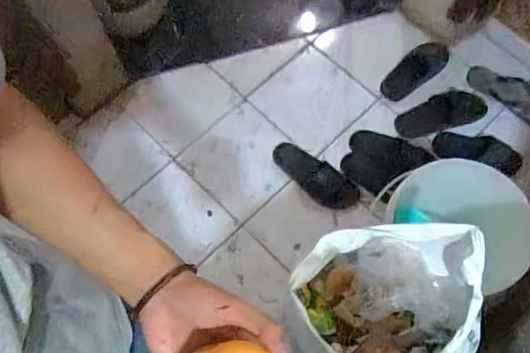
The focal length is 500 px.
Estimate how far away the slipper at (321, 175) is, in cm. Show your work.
Opposite edges: (275, 146), (354, 205)
Real size parallel to the image plane ≈ 28.7 cm
Apparent size = sqrt((354 - 275)^2 + (205 - 146)^2) = 99 px
Distance from the camera = focal length * real size / apparent size = 500 * 28.7 / 99 = 144.9 cm
